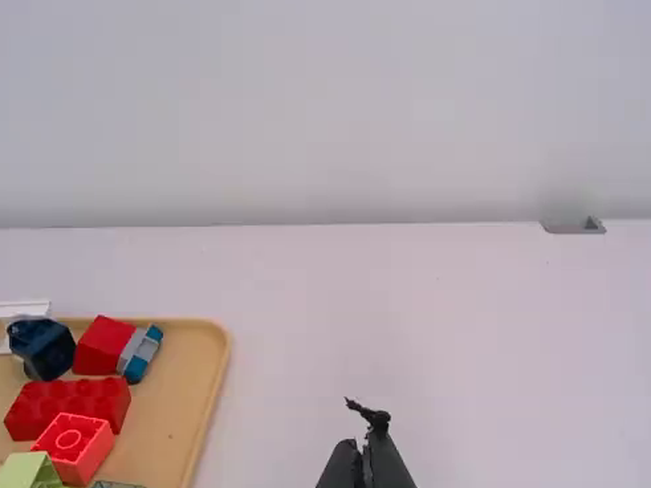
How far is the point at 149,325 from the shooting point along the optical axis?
0.412 metres

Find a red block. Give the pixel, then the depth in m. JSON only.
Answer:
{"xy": [66, 406], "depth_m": 0.321}

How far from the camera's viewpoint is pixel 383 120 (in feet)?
1.779

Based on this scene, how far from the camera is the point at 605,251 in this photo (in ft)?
1.657

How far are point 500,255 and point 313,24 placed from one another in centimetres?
28.5

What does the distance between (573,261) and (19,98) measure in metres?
0.572

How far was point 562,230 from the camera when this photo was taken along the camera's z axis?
54.8 centimetres

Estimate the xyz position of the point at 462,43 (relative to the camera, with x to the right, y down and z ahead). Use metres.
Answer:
(0.133, -0.194, 0.503)

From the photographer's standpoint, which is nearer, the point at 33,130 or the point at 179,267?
the point at 179,267

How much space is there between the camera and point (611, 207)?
583 millimetres

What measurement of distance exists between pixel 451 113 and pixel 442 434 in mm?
341

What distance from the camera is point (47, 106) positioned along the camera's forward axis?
0.546m

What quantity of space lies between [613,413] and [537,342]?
7.8 centimetres

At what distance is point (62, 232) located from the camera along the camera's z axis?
572mm

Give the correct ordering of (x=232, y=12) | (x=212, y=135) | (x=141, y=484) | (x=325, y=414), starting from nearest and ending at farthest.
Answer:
(x=141, y=484) → (x=325, y=414) → (x=232, y=12) → (x=212, y=135)

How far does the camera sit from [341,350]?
39.2cm

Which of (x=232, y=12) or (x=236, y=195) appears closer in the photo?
(x=232, y=12)

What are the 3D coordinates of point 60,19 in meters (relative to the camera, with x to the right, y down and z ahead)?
(-0.244, -0.207, 0.504)
